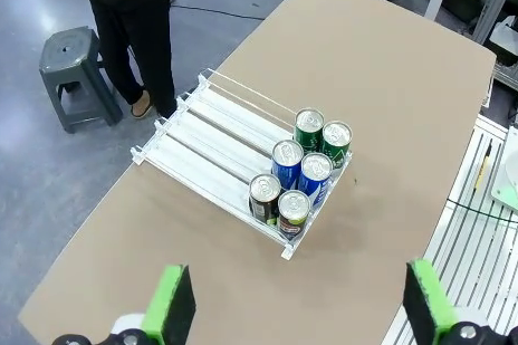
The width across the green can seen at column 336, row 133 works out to 4.6 cm.
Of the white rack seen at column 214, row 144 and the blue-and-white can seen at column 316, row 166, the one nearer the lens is the blue-and-white can.
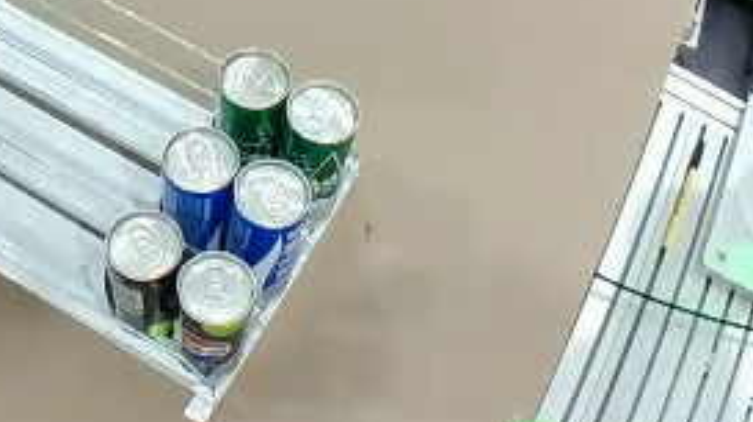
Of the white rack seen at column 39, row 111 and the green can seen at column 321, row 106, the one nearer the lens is the green can.
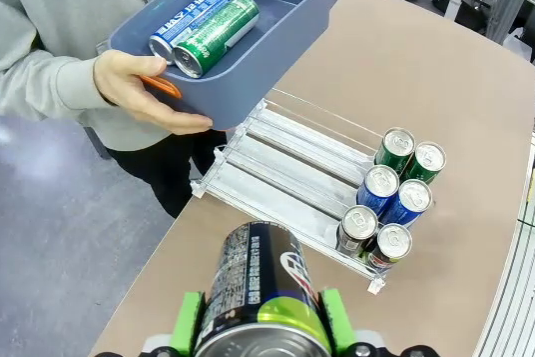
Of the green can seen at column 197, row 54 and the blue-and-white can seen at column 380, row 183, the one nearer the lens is the green can.
